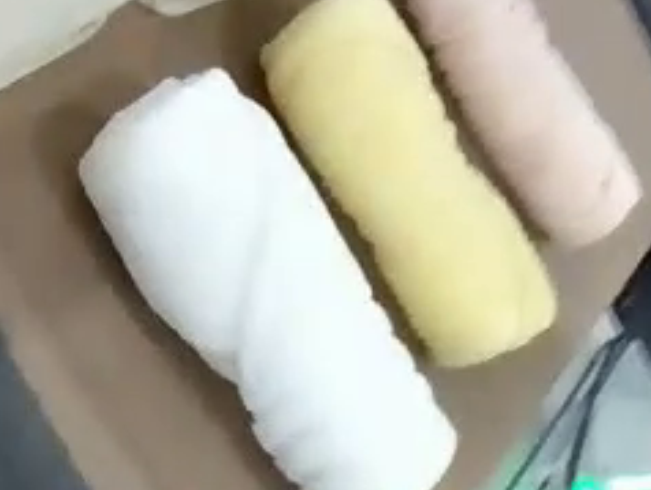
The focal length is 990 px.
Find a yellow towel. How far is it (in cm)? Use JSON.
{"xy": [348, 80], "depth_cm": 48.2}
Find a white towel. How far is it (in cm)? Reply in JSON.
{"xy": [228, 239], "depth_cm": 39.2}
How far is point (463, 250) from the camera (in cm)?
51.8
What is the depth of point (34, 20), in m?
0.312
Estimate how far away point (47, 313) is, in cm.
38.7
